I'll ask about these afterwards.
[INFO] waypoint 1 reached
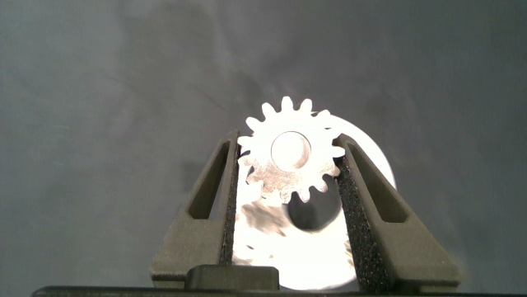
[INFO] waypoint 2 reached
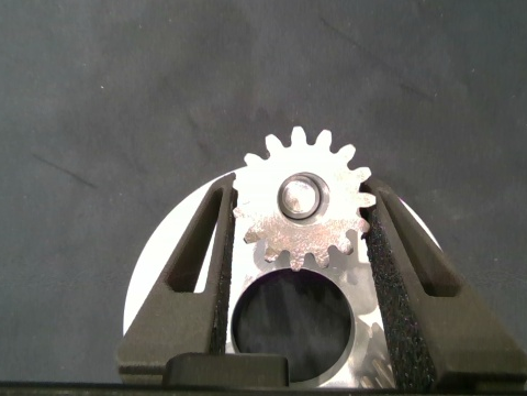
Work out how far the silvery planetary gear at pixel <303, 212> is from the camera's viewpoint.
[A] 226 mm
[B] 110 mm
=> B
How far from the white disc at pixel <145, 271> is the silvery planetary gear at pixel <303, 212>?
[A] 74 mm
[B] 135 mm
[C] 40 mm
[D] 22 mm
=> A
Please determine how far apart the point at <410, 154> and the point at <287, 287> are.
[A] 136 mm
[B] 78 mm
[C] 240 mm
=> B
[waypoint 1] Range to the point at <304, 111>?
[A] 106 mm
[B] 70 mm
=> A
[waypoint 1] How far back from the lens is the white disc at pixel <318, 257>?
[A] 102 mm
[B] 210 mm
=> B
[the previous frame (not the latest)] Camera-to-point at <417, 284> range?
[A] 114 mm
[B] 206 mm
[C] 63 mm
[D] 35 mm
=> C
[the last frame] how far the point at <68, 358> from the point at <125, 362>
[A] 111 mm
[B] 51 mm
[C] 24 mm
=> A
